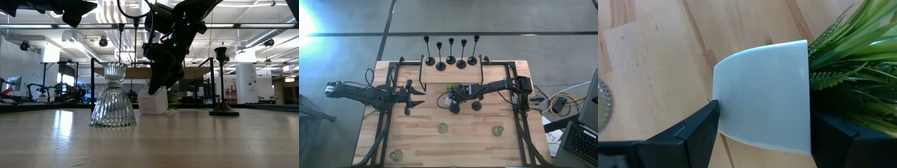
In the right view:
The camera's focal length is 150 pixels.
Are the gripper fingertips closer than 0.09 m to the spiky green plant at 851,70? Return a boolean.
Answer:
true
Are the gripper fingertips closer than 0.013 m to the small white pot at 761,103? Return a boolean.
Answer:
false
